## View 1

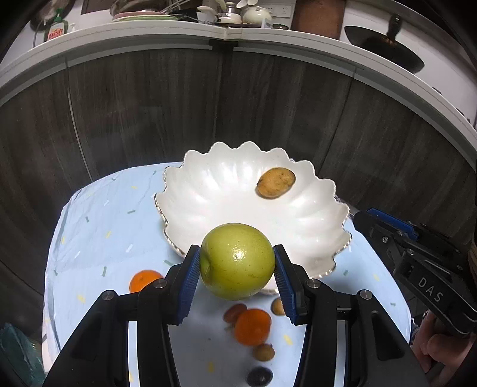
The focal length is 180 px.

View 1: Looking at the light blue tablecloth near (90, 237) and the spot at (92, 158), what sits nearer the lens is the light blue tablecloth near (90, 237).
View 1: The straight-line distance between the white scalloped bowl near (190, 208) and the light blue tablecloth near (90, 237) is 0.181 meters.
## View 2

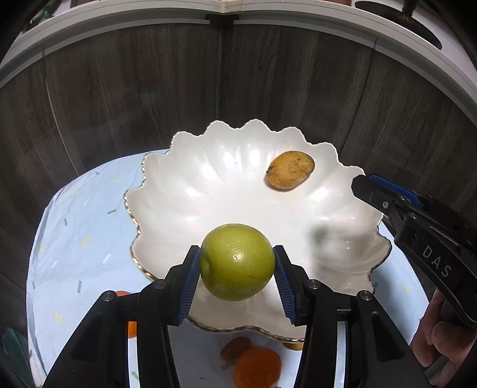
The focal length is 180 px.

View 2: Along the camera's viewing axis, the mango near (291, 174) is 0.237 meters out.
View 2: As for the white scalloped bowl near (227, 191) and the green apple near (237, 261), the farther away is the white scalloped bowl.
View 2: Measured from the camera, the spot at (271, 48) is 0.306 meters away.
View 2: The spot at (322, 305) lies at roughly 0.057 meters from the camera.
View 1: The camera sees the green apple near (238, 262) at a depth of 0.086 meters.
